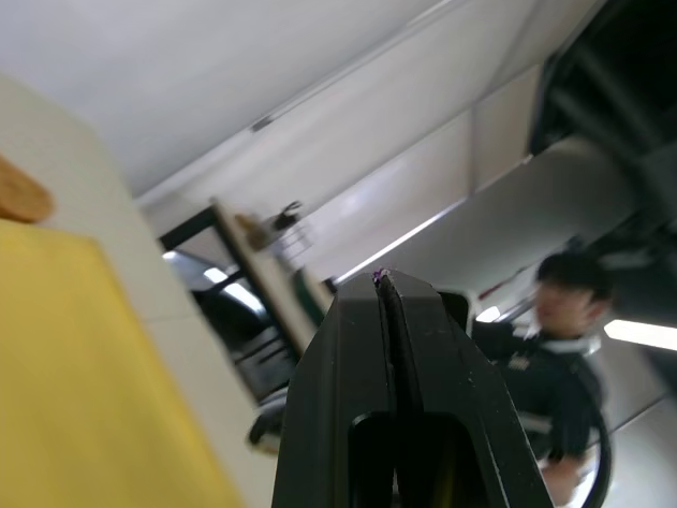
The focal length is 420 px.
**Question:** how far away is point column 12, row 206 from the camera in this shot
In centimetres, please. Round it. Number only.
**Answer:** 37

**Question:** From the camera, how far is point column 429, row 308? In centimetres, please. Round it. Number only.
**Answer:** 7

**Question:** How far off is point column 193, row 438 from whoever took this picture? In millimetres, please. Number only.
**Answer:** 427

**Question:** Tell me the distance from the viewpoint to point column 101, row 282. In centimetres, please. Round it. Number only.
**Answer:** 44

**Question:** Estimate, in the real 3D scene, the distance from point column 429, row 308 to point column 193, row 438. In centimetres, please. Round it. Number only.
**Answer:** 43

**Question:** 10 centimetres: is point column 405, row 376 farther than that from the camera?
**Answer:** no

